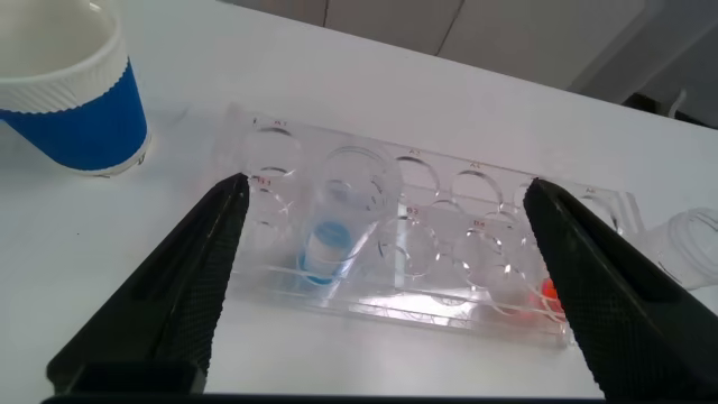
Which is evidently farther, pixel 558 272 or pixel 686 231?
pixel 686 231

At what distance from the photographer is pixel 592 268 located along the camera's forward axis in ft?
0.279

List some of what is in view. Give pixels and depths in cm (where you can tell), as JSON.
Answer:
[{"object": "blue paper cup", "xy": [70, 91], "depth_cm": 16.3}, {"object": "rack", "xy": [426, 225], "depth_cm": 18.8}, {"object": "blue tube", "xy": [331, 242]}]

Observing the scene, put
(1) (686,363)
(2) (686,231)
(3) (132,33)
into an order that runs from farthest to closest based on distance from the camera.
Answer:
(3) (132,33) → (2) (686,231) → (1) (686,363)

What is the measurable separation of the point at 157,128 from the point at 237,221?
18.9 cm

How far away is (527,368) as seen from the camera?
22.8 cm

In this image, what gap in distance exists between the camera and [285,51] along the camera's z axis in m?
0.311

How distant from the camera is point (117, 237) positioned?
0.709 ft

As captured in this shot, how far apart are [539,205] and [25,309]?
0.820ft

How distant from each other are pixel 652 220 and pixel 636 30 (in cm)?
73.5

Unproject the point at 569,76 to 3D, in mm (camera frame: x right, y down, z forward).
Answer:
(566, -323, 940)

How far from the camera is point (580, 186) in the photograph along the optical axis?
303 mm

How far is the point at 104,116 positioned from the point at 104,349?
169mm

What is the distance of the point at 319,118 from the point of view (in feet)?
0.941

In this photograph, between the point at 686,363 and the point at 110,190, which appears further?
the point at 110,190

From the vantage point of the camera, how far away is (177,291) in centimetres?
7.4

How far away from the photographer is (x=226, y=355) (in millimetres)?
199

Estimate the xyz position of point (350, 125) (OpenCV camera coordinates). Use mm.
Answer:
(-1, -60, 290)
